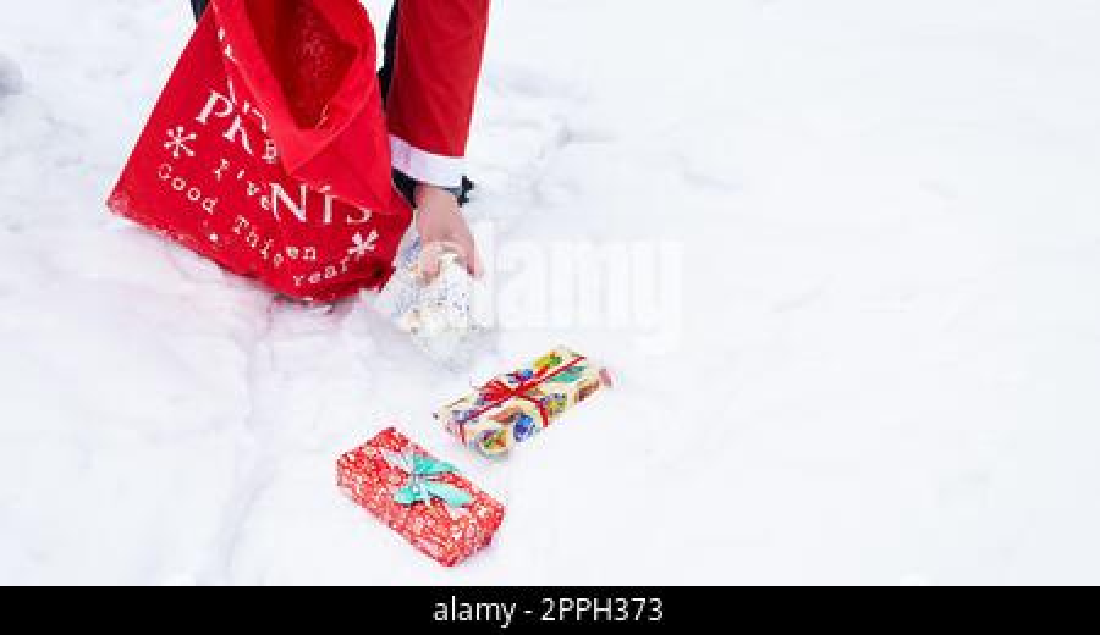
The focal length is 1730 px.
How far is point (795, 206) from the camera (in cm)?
263.8
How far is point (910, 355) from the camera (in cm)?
229.9
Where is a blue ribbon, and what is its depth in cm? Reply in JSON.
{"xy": [426, 482], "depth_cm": 218.1}
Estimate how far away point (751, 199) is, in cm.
267.2
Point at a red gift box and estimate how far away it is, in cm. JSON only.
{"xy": [419, 497], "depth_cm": 215.6}
